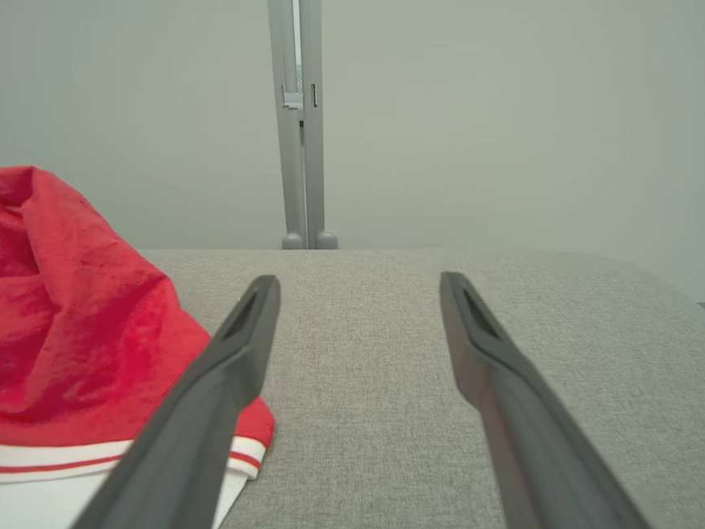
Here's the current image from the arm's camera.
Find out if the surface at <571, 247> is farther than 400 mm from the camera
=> yes
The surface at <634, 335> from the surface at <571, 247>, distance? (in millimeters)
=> 538 mm
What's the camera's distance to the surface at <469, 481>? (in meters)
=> 0.213 m
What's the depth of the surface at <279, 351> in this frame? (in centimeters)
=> 28.7 cm
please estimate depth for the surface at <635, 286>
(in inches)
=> 16.0 in
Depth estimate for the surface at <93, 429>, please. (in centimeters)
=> 21.9 cm
